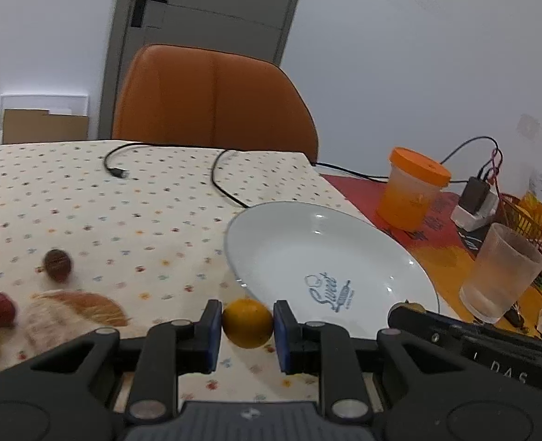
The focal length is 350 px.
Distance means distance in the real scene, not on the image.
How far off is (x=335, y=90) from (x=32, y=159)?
1.229 metres

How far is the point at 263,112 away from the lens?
744 mm

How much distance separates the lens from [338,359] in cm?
8.2

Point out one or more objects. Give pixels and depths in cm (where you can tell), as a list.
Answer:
- black cable (213,176)
- ribbed glass (501,272)
- red fruit (2,309): 17.3 cm
- orange-lidded jar (413,188): 47.5 cm
- orange chair (214,103): 69.4 cm
- dark brown fruit (57,264): 22.8 cm

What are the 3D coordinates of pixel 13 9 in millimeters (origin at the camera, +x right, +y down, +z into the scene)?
(-1132, -966, 997)

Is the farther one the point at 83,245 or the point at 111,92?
the point at 111,92

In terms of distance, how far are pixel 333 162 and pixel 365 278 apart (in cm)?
108.0

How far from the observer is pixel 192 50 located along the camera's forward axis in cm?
64.1

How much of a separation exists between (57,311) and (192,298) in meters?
0.109

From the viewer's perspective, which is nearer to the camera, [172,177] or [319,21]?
[172,177]

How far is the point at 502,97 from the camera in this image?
717 millimetres

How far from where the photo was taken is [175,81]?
1.967ft

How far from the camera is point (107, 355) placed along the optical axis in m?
0.078

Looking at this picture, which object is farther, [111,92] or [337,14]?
[111,92]

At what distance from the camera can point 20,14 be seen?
103.0 centimetres

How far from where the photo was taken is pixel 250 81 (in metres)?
0.718

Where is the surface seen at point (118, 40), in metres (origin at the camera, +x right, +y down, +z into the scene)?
(-0.691, -0.837, 1.323)

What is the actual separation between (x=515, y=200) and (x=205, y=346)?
0.847 metres
